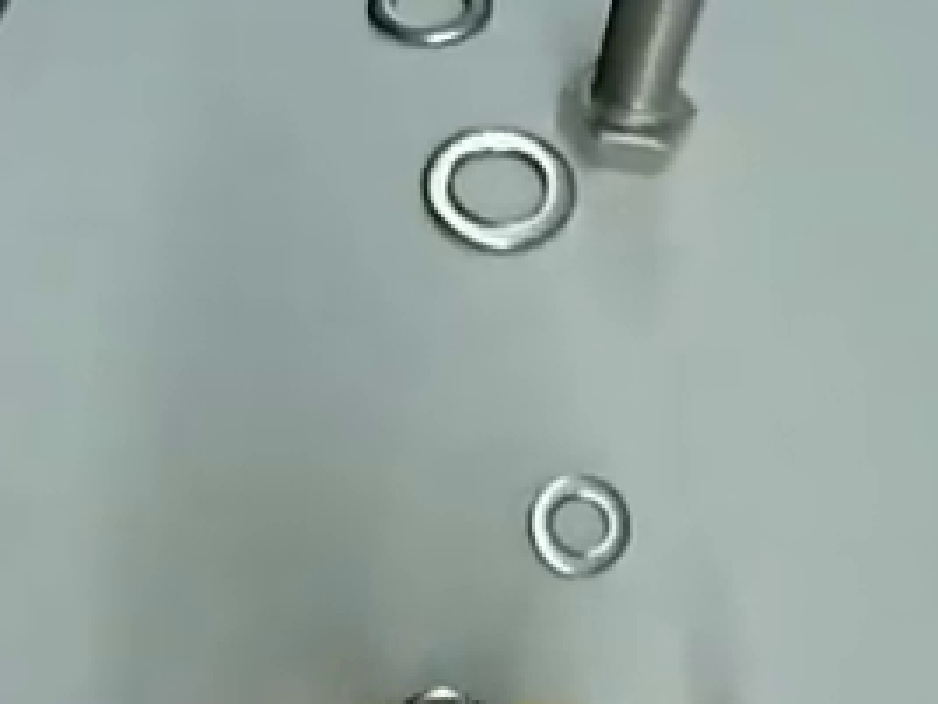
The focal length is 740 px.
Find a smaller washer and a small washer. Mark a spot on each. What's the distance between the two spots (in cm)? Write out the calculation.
Smaller washer: at (572, 488), depth: about 14.2 cm
Small washer: at (481, 145), depth: about 17.5 cm
Difference across the image: about 8.1 cm
Depth difference = 17.5 - 14.2 = 3.3 cm
Total distance = sqrt(difference across the image^2 + depth difference^2) = sqrt(8.1^2 + 3.3^2) = 8.7 cm
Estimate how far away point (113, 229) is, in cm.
17.1
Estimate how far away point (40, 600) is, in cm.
13.6
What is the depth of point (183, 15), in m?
0.203
